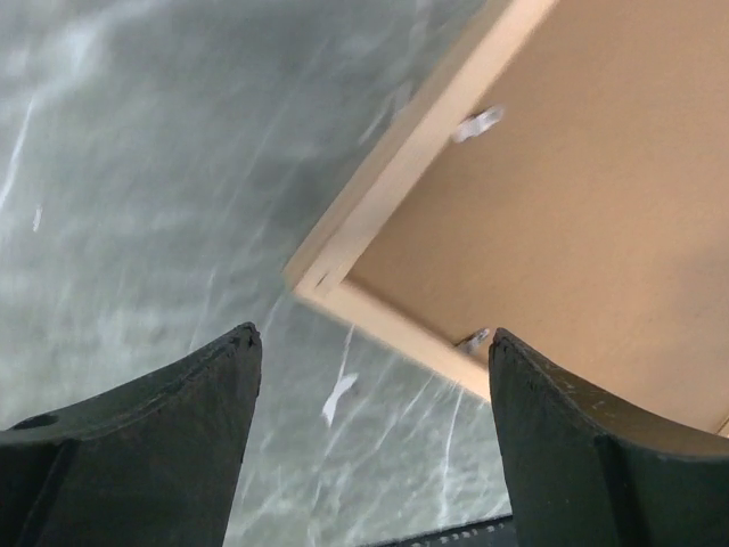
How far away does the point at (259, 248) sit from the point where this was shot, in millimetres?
207 millimetres.
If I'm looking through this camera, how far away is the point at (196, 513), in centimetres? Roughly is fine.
10 centimetres.
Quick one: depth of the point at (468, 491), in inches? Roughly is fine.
13 inches.
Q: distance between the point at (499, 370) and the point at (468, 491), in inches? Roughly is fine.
9 inches.
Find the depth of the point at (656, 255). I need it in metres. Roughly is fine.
0.29 metres.
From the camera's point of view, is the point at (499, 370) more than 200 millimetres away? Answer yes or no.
No.
